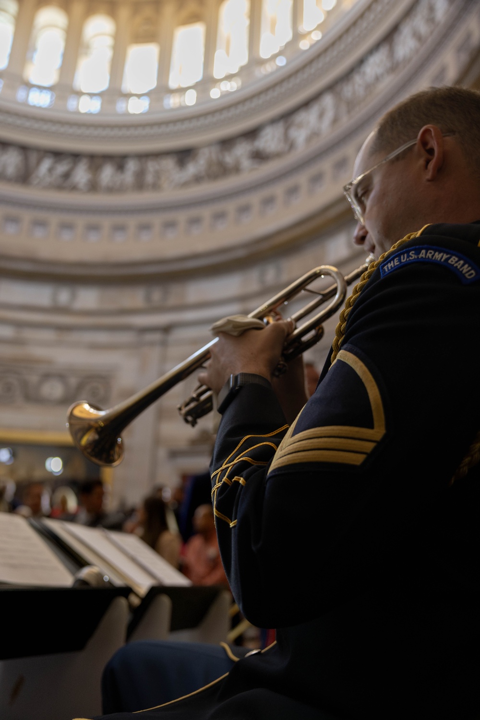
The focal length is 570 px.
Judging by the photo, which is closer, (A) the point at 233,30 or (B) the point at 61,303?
(B) the point at 61,303

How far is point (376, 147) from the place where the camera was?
1438 millimetres

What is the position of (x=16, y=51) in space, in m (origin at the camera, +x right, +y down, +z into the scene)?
(-6.07, -8.37, 15.46)

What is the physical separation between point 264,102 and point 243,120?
64 cm

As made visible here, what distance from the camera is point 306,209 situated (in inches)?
436

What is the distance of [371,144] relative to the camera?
146 centimetres

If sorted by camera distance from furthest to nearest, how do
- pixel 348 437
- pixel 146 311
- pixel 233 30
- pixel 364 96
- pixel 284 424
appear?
pixel 233 30 → pixel 146 311 → pixel 364 96 → pixel 284 424 → pixel 348 437

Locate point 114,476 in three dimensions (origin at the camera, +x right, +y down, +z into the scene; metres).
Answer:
(-2.55, 2.36, 11.58)

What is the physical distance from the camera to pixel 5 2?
15859 mm

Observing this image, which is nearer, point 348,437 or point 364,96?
point 348,437

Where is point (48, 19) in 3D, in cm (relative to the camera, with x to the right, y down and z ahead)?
(-544, -964, 1617)

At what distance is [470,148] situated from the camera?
4.26ft

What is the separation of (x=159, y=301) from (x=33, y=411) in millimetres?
3589

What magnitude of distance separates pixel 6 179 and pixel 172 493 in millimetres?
8840

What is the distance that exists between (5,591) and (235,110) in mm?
13666

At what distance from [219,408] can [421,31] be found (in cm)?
1056

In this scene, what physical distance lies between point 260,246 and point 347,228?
2012 millimetres

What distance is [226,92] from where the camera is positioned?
14070mm

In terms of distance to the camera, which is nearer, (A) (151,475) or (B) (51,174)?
(A) (151,475)

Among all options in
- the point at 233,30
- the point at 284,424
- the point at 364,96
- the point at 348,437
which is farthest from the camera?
the point at 233,30

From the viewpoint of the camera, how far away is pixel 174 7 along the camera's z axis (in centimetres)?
1614

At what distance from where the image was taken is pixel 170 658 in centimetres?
145

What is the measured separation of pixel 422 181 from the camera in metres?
1.31
